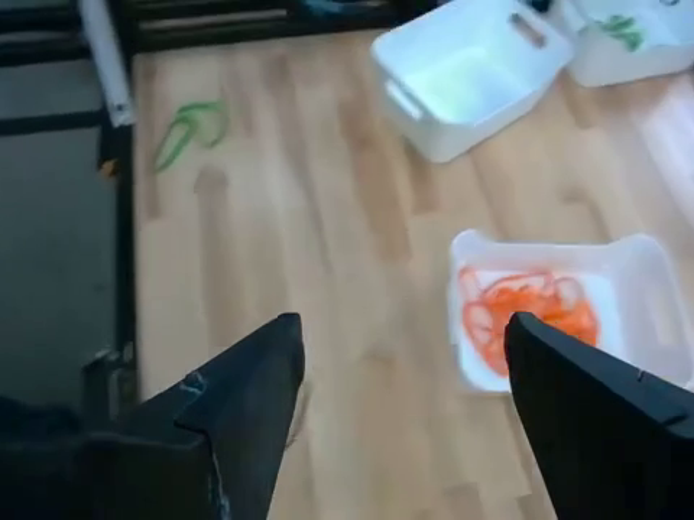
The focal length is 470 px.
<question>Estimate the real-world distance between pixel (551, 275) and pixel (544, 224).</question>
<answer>6.4 cm</answer>
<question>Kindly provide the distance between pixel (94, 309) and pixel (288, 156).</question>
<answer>97.0 cm</answer>
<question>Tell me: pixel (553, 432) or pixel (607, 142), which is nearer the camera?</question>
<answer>Pixel (553, 432)</answer>
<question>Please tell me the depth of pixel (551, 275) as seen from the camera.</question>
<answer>47.0 cm</answer>
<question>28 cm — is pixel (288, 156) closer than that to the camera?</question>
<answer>No</answer>
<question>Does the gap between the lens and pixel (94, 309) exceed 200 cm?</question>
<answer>No</answer>
